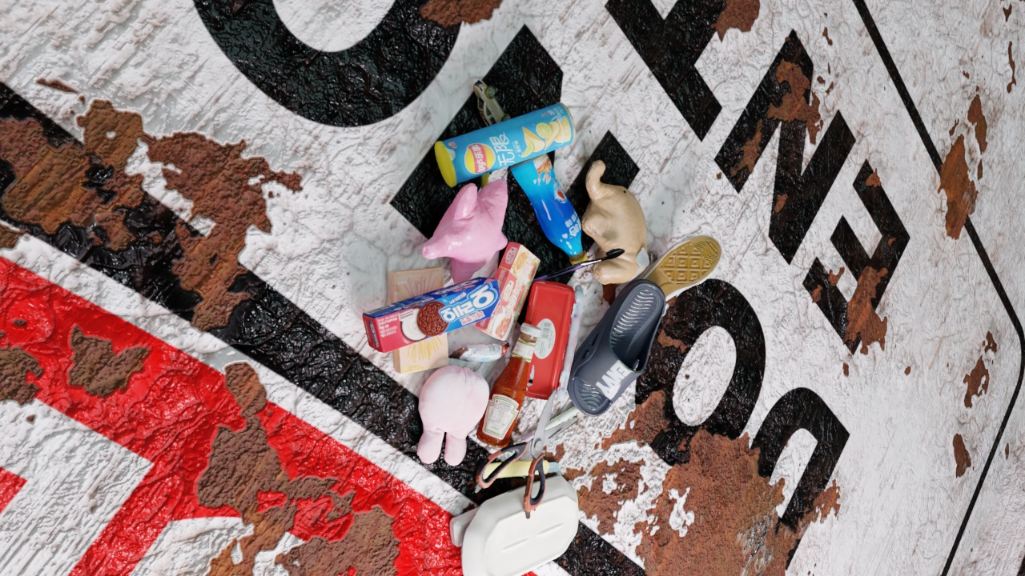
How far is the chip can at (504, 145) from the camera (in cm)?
113.1
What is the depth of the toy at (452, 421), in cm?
115.9
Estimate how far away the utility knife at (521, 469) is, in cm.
127.0
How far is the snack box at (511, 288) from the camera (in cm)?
120.4
